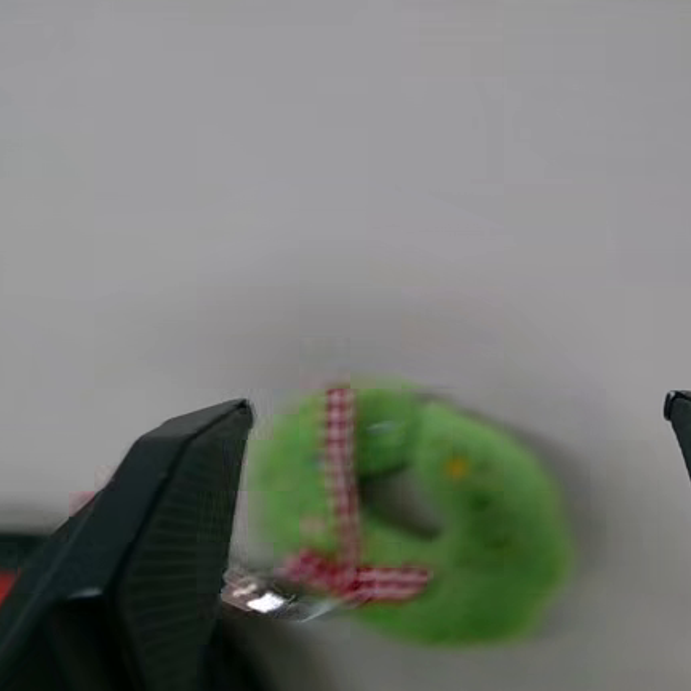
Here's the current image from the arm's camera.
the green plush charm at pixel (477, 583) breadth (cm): 5.6
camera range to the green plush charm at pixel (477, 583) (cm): 14.5
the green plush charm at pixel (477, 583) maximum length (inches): 3.3
